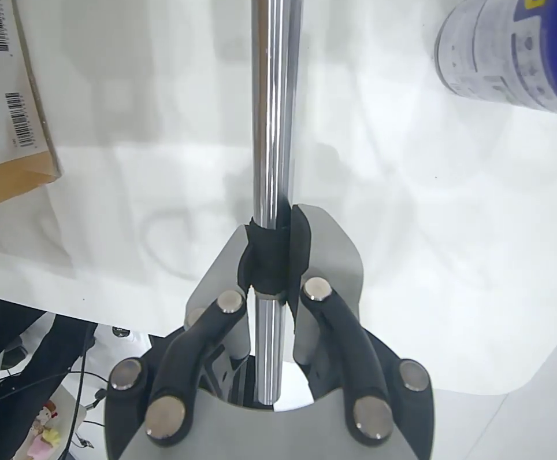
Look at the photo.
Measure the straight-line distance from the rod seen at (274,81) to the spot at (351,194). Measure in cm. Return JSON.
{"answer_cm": 9.5}
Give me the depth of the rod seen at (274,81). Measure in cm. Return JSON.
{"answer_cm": 8.5}
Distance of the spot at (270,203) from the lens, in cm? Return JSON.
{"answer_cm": 10.8}
